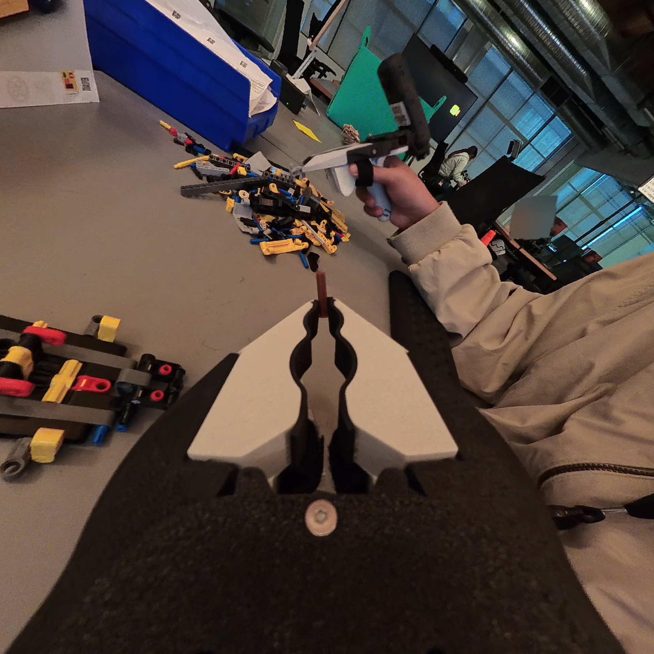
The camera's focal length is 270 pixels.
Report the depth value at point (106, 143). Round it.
29 centimeters.
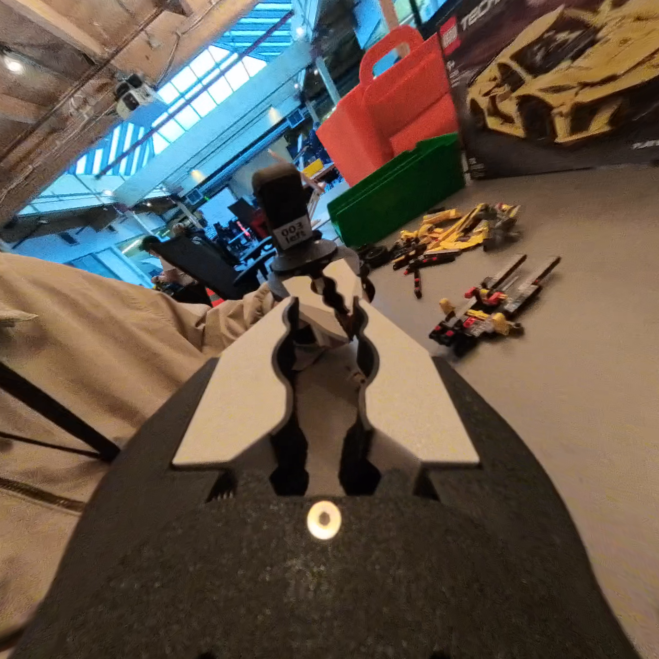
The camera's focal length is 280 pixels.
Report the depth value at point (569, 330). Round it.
23 centimeters.
